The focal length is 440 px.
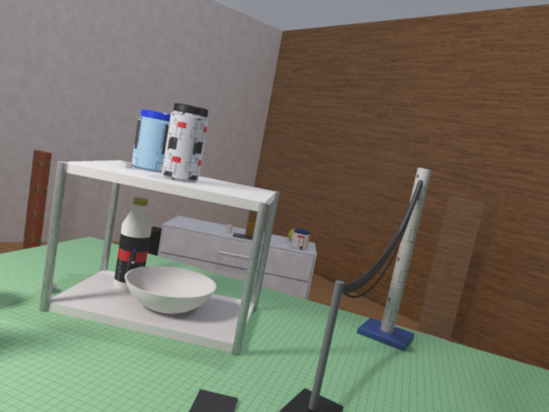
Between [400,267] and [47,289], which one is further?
[400,267]

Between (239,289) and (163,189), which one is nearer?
(163,189)

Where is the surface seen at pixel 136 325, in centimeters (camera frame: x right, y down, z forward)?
(-25.0, 21.7, 79.7)

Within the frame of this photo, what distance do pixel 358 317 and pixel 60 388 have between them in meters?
0.703

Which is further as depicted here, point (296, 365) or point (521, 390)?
point (521, 390)

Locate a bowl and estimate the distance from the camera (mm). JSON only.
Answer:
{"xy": [169, 286], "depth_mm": 957}

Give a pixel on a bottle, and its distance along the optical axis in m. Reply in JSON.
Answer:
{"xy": [133, 242], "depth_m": 0.921}

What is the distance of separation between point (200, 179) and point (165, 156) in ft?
0.383

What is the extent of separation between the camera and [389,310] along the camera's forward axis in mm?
979

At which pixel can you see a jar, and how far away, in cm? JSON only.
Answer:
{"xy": [185, 143], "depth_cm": 80.4}

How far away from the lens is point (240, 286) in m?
1.150

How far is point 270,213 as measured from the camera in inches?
38.24

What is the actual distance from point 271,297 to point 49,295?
51.4 cm

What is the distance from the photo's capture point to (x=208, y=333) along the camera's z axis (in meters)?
0.807

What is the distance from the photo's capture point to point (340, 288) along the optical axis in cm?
60.7

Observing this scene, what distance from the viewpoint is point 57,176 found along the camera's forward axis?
0.770m

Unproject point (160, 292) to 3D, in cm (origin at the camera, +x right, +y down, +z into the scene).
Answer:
(-24.4, 18.5, 94.1)

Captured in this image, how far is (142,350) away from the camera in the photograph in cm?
73.4

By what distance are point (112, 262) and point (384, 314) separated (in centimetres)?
69.6

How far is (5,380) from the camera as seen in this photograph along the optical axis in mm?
591
